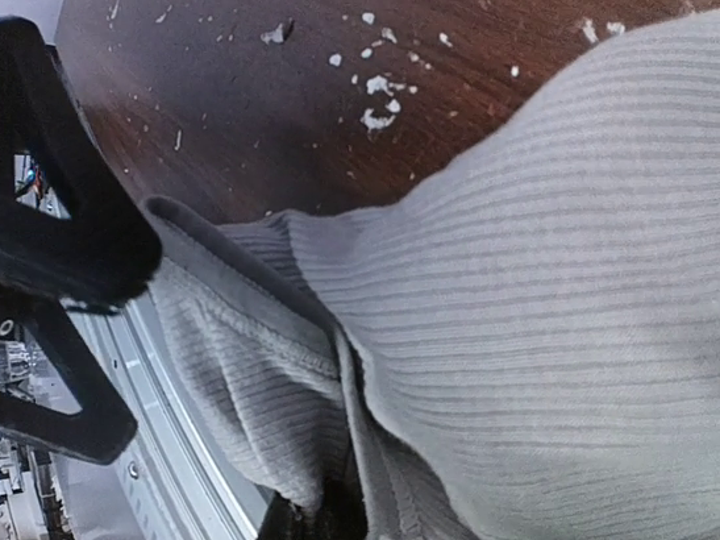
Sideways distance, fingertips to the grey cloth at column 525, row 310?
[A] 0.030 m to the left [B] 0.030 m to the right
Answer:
[B] 0.030 m to the right
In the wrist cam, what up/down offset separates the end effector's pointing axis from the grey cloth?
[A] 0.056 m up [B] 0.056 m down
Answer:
[A] 0.056 m up
